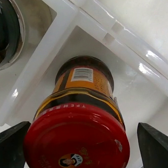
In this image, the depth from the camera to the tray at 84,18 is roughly 14 cm.
